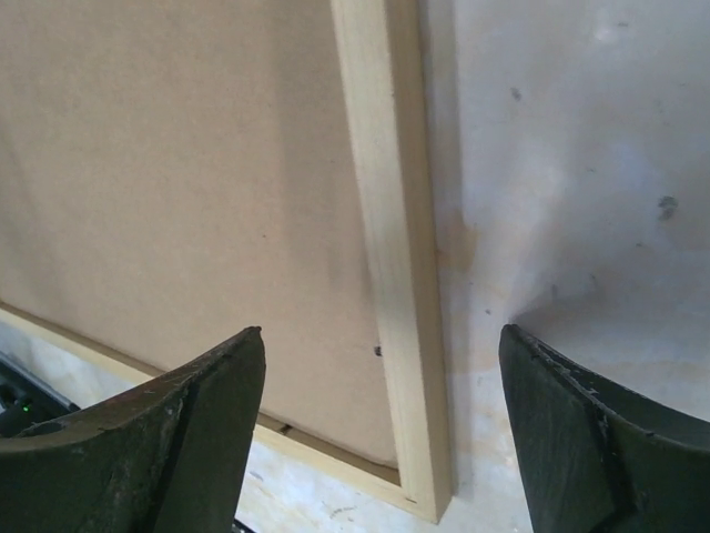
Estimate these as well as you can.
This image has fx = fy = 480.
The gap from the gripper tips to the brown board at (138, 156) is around 143 mm.
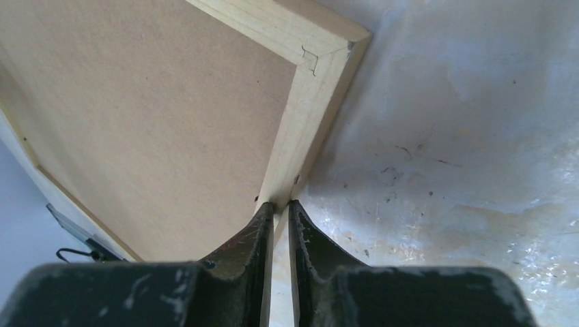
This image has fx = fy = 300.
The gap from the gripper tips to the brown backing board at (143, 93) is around 107 mm.
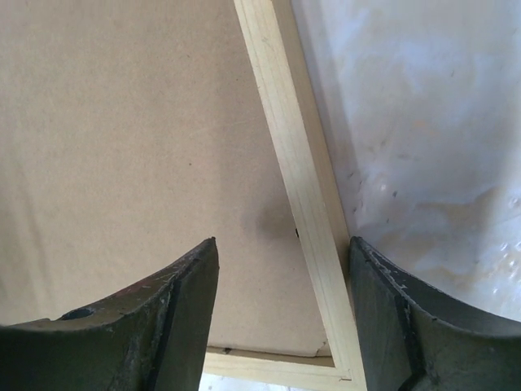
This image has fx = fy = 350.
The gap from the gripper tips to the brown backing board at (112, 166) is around 122 mm.
